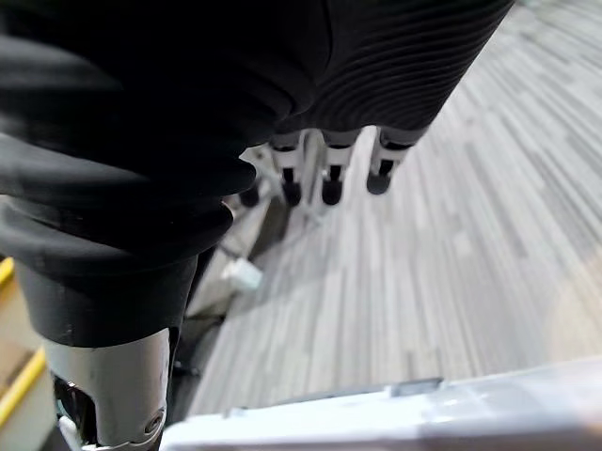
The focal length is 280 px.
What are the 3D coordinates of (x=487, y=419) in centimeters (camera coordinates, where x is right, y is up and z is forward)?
(7.9, -7.5, 11.6)

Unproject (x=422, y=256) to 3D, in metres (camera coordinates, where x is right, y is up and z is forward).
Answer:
(0.386, -0.057, 0.854)

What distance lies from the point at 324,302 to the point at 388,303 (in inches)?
10.73

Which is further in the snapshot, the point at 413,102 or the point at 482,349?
the point at 482,349

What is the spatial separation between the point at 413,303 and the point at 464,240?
0.224 metres

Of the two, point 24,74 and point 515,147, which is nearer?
point 24,74

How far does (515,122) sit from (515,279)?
1.811 ft

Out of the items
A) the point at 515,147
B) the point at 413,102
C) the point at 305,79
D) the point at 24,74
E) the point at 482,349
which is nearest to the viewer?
the point at 24,74

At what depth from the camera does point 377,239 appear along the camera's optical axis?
1.045 metres

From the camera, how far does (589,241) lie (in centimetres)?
56.6

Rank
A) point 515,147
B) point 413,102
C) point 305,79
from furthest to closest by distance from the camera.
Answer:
point 515,147
point 413,102
point 305,79

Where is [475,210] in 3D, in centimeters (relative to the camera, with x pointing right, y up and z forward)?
(51.7, 7.4, 81.4)

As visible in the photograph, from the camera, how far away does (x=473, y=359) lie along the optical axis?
0.598 meters

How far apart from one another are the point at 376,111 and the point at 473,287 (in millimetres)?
740

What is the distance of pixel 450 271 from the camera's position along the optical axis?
76.2 centimetres

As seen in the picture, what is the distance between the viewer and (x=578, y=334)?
1.619 ft

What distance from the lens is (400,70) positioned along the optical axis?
0.078 m

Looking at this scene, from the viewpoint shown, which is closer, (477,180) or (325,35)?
(325,35)

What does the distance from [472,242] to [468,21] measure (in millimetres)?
822

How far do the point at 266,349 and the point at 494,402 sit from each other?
3.664 ft

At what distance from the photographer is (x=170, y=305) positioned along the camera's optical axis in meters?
0.074

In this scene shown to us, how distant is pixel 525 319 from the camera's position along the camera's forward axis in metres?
0.571

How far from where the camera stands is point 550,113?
0.813m
